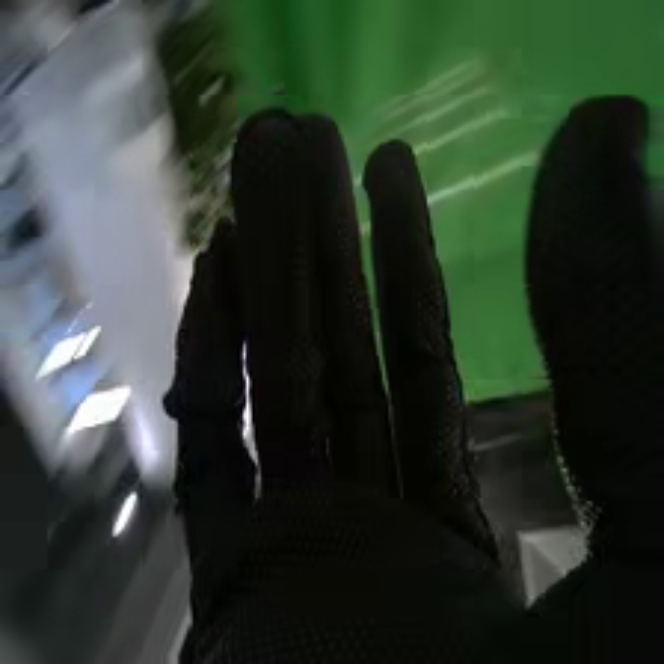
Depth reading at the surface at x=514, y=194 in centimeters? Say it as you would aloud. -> one hundred thirteen centimetres
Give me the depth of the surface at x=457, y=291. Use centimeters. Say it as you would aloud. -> one hundred twenty-six centimetres
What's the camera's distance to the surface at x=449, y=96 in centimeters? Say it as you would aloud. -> one hundred ten centimetres
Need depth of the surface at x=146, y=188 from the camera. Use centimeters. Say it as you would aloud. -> two hundred sixty-one centimetres
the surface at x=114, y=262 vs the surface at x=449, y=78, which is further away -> the surface at x=114, y=262
